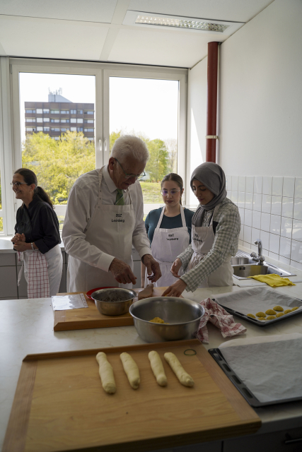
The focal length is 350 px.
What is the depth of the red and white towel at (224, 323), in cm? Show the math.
Edge pixels: (198, 329), (246, 329)
Actual size: about 19.0 cm
Size in pixels = 246 - 198 = 48 px
Distance = focal length * actual size / size in pixels = 350 * 19.0 / 48 = 138.5 cm
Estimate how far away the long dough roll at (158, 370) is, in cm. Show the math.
Edge pixels: (152, 350), (162, 386)
Actual size: about 11.5 cm
Size in pixels = sqrt((162 - 152)^2 + (386 - 350)^2) = 37 px
Distance = focal length * actual size / size in pixels = 350 * 11.5 / 37 = 108.8 cm
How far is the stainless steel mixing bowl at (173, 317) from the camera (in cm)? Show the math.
Edge pixels: (133, 320), (204, 313)
Actual size: about 28.7 cm
Size in pixels = sqrt((204 - 133)^2 + (320 - 313)^2) = 71 px
Distance = focal length * actual size / size in pixels = 350 * 28.7 / 71 = 141.5 cm
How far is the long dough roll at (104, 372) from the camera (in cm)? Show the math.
Edge pixels: (101, 351), (110, 394)
Actual size: about 13.0 cm
Size in pixels = sqrt((110 - 101)^2 + (394 - 351)^2) = 44 px
Distance = focal length * actual size / size in pixels = 350 * 13.0 / 44 = 103.4 cm
